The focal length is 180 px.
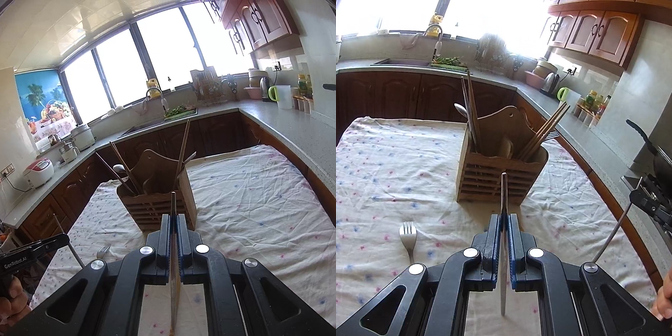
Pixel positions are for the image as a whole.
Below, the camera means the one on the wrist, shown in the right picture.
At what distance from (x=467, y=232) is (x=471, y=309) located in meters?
0.13

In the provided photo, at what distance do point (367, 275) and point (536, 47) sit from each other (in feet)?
7.38

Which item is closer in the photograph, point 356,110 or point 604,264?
point 604,264

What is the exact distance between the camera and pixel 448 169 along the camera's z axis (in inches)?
15.46

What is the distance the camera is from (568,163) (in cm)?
61.1

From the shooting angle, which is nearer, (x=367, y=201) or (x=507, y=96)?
(x=367, y=201)

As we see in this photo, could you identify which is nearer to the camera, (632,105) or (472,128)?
(472,128)

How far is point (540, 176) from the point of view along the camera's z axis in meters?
0.49

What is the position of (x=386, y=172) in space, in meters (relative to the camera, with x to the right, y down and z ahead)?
(-0.250, 0.007, 0.318)

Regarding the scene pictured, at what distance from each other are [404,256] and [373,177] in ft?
0.61

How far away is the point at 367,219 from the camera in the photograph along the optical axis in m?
0.23

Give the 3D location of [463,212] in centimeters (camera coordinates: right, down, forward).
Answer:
(-7.6, 8.3, 31.6)

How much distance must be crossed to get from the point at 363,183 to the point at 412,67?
1.06 m

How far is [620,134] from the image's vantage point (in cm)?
79.2

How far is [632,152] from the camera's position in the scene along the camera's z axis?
71.9cm

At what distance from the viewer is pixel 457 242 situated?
0.868ft

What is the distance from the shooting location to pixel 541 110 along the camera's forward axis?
3.115 feet
